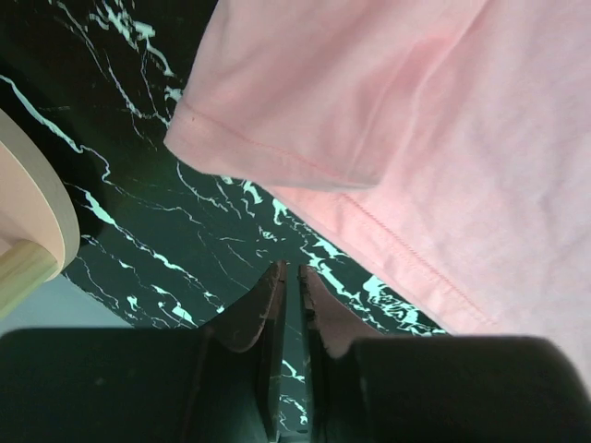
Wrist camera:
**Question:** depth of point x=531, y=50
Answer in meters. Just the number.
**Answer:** 0.131

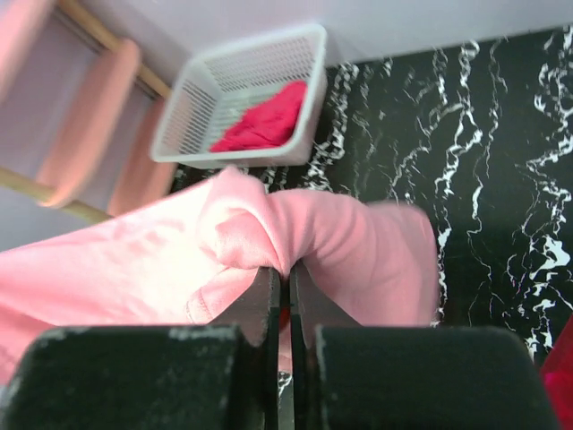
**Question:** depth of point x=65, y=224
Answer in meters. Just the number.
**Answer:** 0.768

